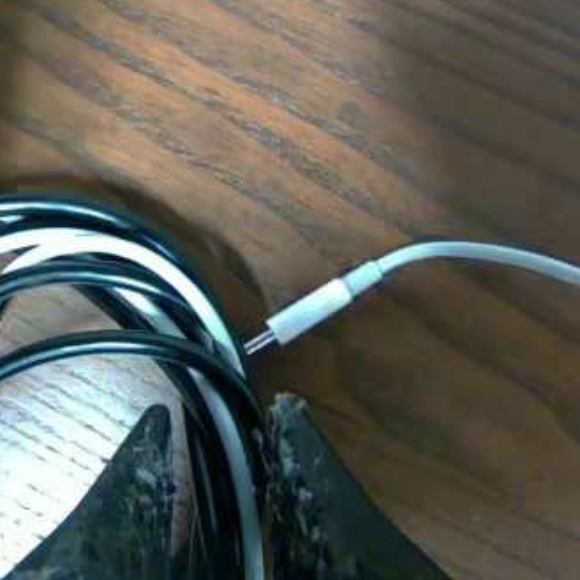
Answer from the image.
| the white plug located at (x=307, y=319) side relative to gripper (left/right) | right |
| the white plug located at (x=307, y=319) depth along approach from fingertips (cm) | 3 |
